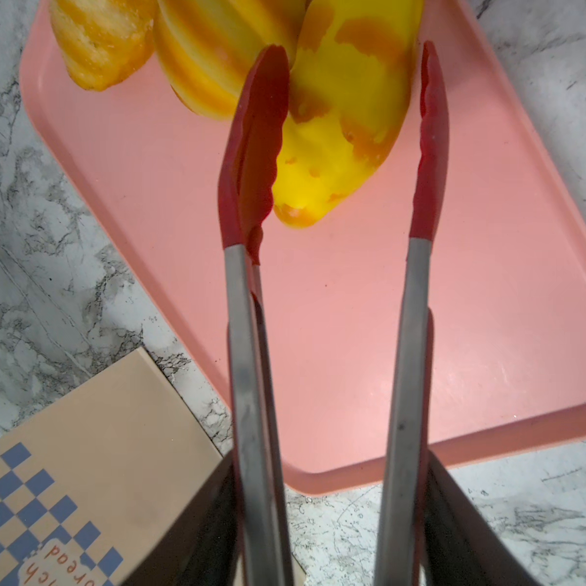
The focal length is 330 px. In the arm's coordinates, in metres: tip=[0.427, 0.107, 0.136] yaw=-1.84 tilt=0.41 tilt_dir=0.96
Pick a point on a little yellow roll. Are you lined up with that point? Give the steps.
Little yellow roll: pixel (343, 116)
Going straight down, the gripper lands at: (328, 469)
Error right in the image ≈ -0.023 m, ignoring height (the point only appears right of the landing spot because of the viewpoint)
Error up in the image ≈ 0.095 m
Image right, in the arm's axes = (cos(yaw), sin(yaw)) = (cos(-1.84), sin(-1.84)) = (-0.266, -0.964)
Image up, in the arm's axes = (-sin(yaw), cos(yaw)) = (0.964, -0.266)
Move = error right × image right + error up × image up = -0.023 × (-0.266, -0.964) + 0.095 × (0.964, -0.266) = (0.098, -0.003) m
Goal = tip + move = (0.427, 0.107) + (0.098, -0.003) = (0.525, 0.104) m
Length of the move = √(0.098² + (-0.003)²) = 0.098 m
Lined up (within 0.02 m)? 0.098 ≥ 0.02, so no
